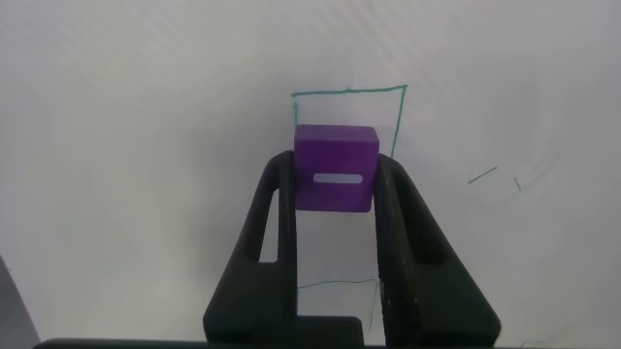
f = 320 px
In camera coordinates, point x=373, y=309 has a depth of 7.8in.
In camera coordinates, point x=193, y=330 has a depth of 8.1in.
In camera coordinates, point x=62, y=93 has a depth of 5.1in.
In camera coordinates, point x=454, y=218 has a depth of 6.4in.
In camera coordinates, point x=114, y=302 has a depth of 7.6in.
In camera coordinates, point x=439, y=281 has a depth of 2.8in.
